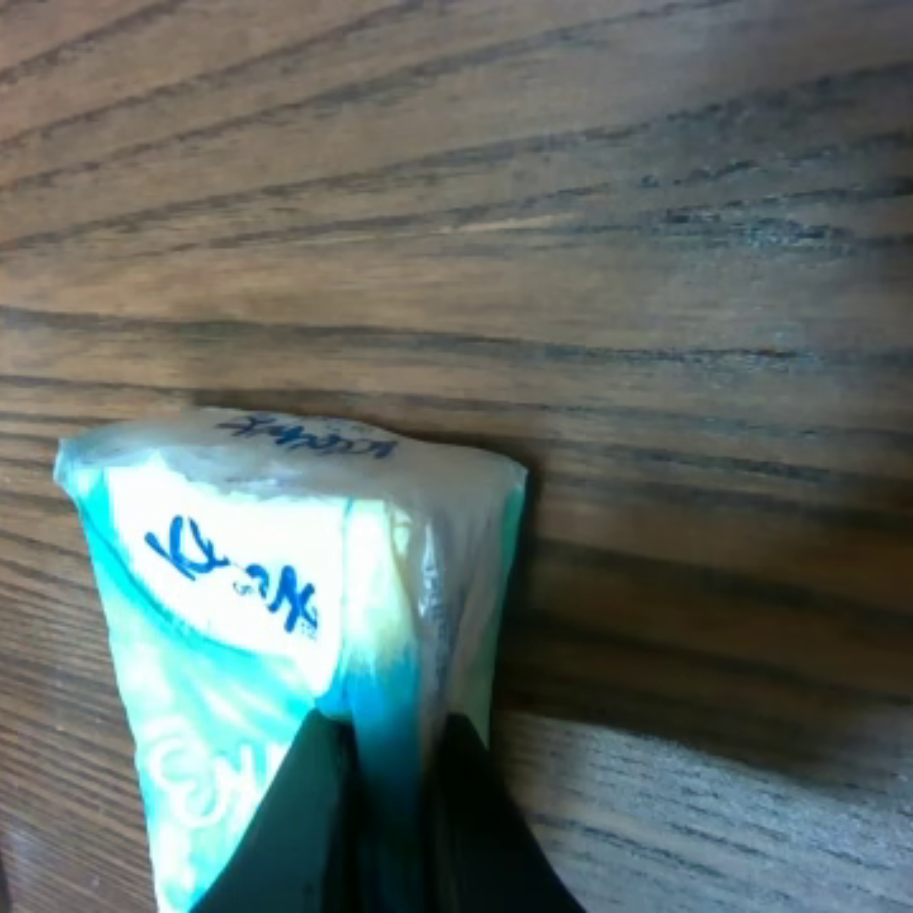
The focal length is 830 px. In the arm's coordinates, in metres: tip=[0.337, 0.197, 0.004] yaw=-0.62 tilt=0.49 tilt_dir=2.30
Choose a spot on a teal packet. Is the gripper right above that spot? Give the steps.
Teal packet: pixel (247, 609)
Spot straight below the gripper: (414, 753)
Gap right in the picture ≈ -0.017 m
Gap up in the picture ≈ 0.017 m
Picture right, in the arm's axes = (cos(yaw), sin(yaw)) = (cos(-0.62), sin(-0.62)) = (0.814, -0.581)
Picture up, in the arm's axes = (-sin(yaw), cos(yaw)) = (0.581, 0.814)
Move = gap right × picture right + gap up × picture up = -0.017 × (0.814, -0.581) + 0.017 × (0.581, 0.814) = (-0.004, 0.024) m
Target = tip + move = (0.337, 0.197) + (-0.004, 0.024) = (0.333, 0.221) m
Length of the move = √((-0.004)² + 0.024²) = 0.024 m
Lined up (within 0.02 m)? 0.024 ≥ 0.02, so no
